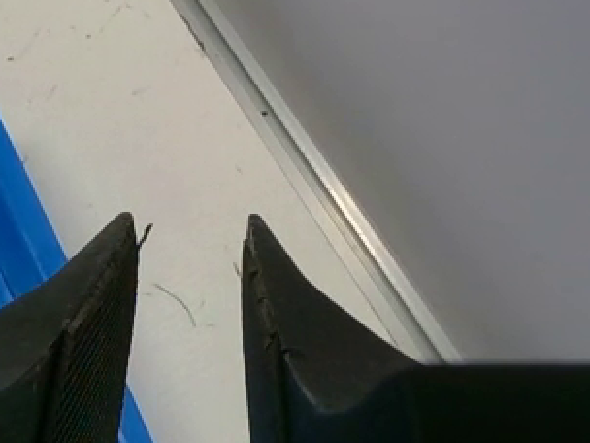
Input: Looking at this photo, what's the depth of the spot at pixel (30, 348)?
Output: ~8.3 cm
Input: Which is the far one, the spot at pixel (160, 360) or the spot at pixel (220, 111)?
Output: the spot at pixel (220, 111)
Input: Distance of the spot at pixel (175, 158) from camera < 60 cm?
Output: yes
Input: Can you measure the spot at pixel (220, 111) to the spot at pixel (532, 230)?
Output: ~17.0 cm
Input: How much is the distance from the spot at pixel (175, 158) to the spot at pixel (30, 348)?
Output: ~31.4 cm
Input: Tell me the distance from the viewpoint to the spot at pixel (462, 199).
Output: ~39.7 cm
